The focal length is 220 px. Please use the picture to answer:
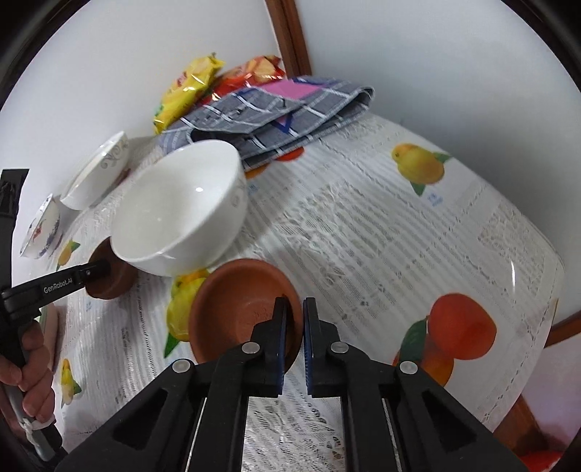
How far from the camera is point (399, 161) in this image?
19.5cm

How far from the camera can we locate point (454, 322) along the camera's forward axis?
0.362 ft

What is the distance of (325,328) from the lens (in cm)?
9.3

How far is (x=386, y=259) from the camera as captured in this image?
14.4 cm

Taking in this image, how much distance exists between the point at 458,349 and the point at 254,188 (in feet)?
0.703

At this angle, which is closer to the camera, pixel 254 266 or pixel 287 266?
pixel 254 266

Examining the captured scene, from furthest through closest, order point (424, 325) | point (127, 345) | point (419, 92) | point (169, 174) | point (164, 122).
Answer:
1. point (164, 122)
2. point (419, 92)
3. point (169, 174)
4. point (127, 345)
5. point (424, 325)

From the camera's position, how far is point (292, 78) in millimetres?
278

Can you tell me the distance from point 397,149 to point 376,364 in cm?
21.6

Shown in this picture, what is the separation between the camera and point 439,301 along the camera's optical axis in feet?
0.395

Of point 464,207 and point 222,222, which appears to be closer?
point 222,222

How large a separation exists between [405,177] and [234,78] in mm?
350

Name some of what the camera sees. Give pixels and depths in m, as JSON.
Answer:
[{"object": "terracotta saucer", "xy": [236, 305], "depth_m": 0.126}]

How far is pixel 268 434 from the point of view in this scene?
3.83 inches

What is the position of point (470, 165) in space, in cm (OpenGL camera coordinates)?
(28.7, 13.5, -26.4)

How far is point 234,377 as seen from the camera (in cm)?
6.1

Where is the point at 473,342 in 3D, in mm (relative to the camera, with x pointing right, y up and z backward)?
(114, -60, -99)

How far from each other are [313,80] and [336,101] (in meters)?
0.102
